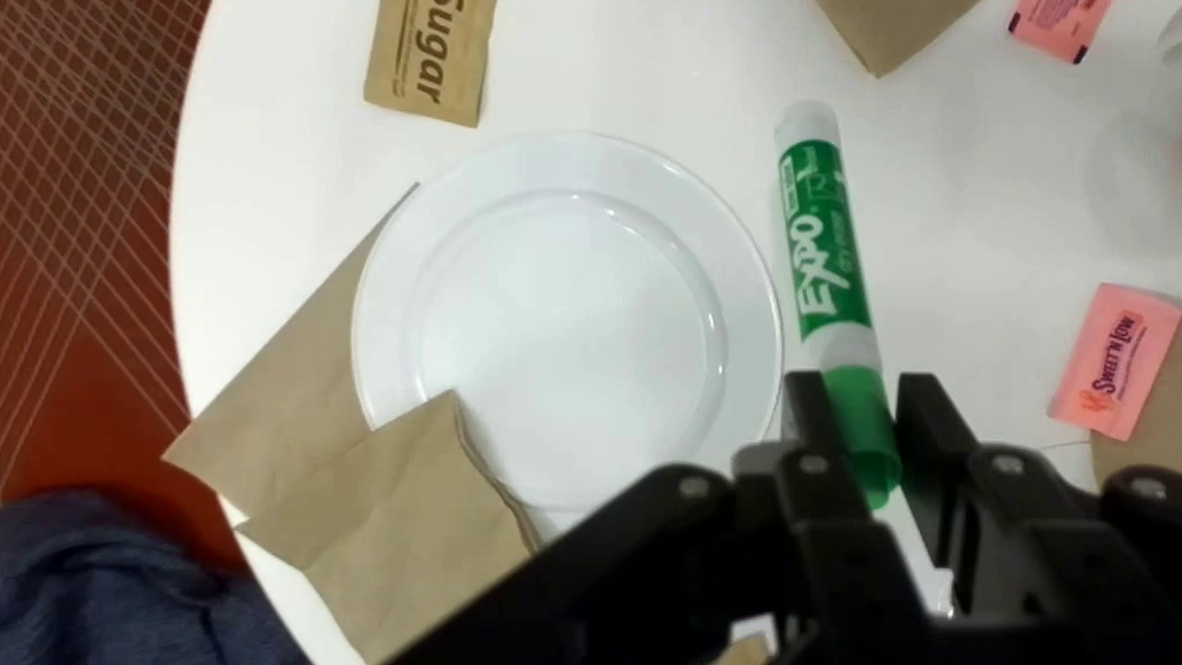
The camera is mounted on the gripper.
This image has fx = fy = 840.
**Question:** With one ping from a sonar on the camera, would it pick up the echo off the pink packet at <1129, 327> before the one off the light-green cap at <855, 384>?
**Answer:** no

**Question:** If someone denied that the pink packet at <1129, 327> is nearer the camera than the light-green cap at <855, 384>, would they be right or wrong?
**Answer:** right

**Question:** Once the photo is flipped top to bottom, which side of the frame holds the light-green cap at <855, 384>, right or left?
**Answer:** right

**Question:** Is it wrong to say the pink packet at <1129, 327> isn't to the left of the light-green cap at <855, 384>?
**Answer:** no

